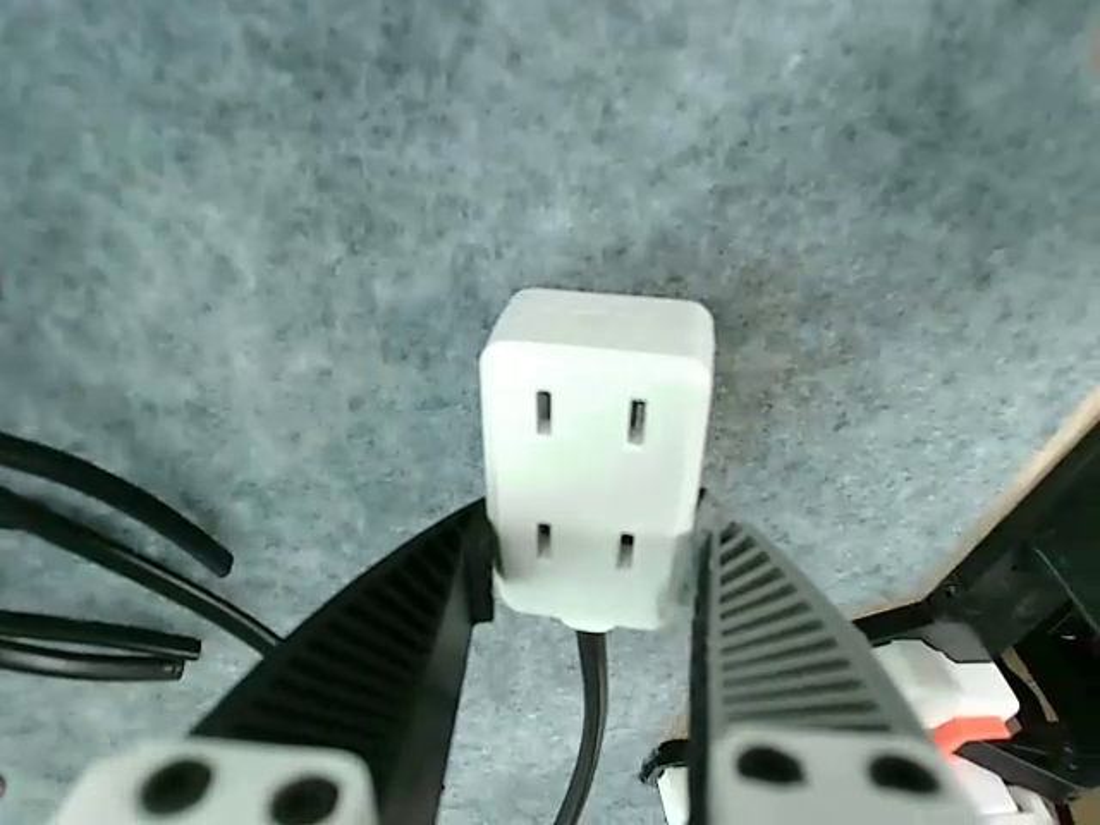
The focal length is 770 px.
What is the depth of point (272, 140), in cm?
9.9
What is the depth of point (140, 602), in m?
0.16
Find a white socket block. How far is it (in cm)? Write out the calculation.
Location: (597, 382)
Edges: (485, 454), (700, 470)
Apparent span = √((700 − 485)² + (470 − 454)²) = 216 px
Actual span ≈ 3.1 cm
Distance from the camera = focal length × actual span ÷ apparent span = 770 × 3.1 ÷ 216 = 11.1 cm
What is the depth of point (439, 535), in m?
0.12
